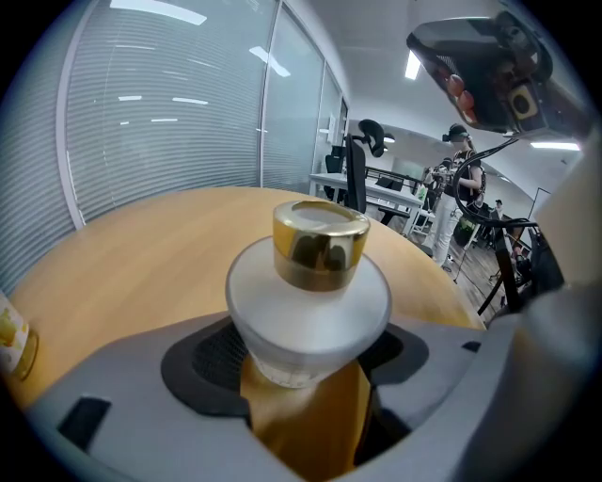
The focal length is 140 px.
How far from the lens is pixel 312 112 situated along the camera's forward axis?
4.460 ft

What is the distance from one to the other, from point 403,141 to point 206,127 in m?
4.505

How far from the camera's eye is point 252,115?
0.737 meters

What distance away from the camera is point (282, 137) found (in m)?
1.099

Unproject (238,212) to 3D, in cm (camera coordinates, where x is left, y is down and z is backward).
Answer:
(13.7, -6.6, -30.2)

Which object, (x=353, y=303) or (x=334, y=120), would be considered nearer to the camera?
(x=353, y=303)

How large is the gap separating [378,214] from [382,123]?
2.290 meters

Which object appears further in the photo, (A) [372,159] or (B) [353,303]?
(A) [372,159]

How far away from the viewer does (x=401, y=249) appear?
227 mm

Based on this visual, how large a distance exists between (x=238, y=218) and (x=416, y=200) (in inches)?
48.04

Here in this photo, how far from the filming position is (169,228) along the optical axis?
212 mm

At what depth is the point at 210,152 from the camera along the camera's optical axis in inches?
24.24

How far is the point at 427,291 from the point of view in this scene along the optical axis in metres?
0.140

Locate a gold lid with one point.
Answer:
[320, 244]

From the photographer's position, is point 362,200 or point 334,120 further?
point 334,120

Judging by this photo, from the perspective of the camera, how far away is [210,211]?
294 millimetres

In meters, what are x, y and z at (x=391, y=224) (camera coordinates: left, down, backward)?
(-1.866, -0.345, -2.571)

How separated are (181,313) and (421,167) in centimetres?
488.2
